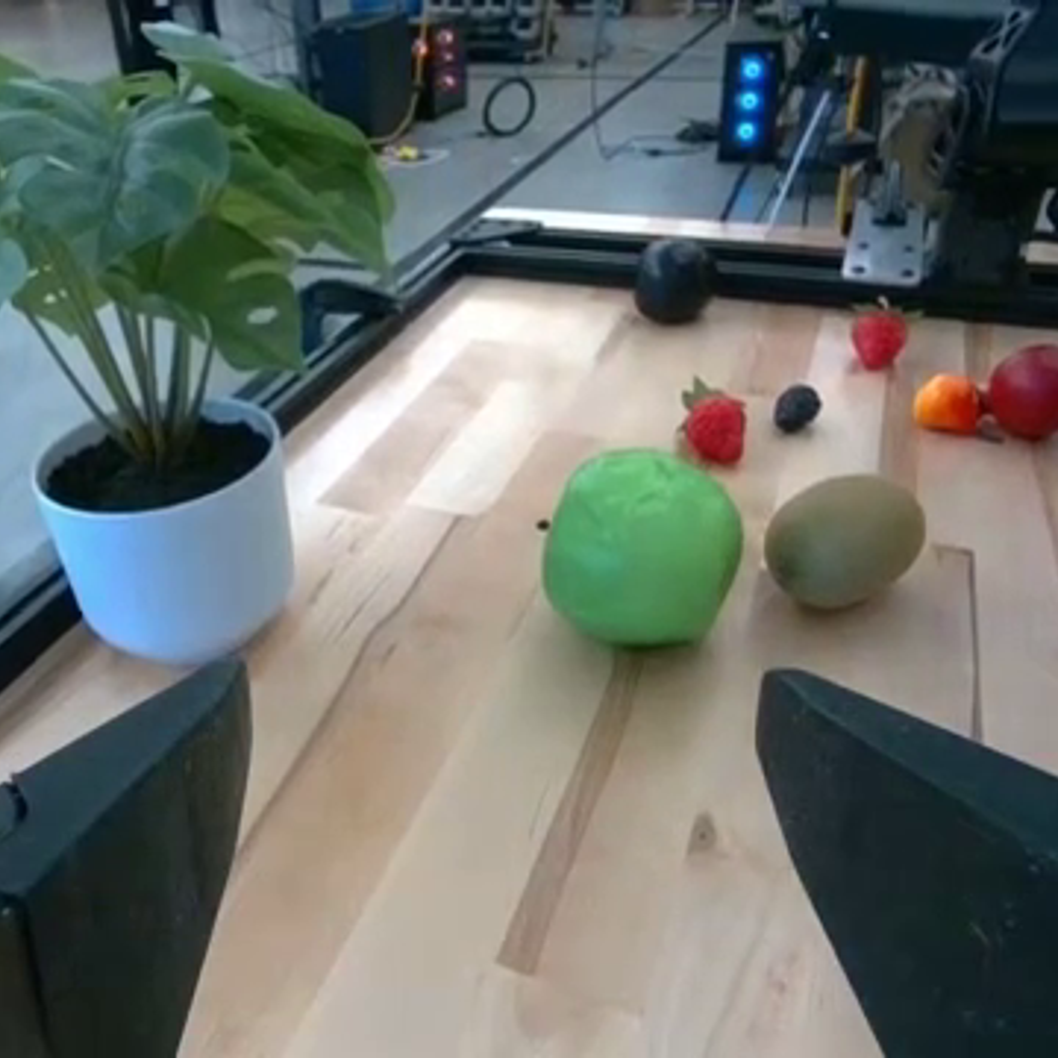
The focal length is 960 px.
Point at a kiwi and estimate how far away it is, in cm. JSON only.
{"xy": [844, 542], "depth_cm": 37.6}
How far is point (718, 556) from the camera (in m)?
0.356
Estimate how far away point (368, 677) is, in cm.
38.6
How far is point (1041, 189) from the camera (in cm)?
59.0
